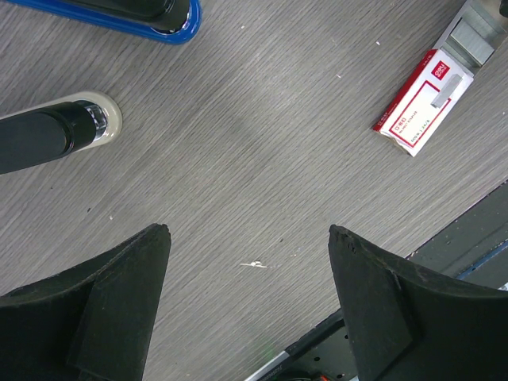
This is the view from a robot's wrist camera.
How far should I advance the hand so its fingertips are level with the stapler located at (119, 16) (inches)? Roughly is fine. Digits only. 3
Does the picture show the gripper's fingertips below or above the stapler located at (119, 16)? below
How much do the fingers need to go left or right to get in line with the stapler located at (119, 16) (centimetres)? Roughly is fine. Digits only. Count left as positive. 6
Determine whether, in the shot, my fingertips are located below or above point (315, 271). above
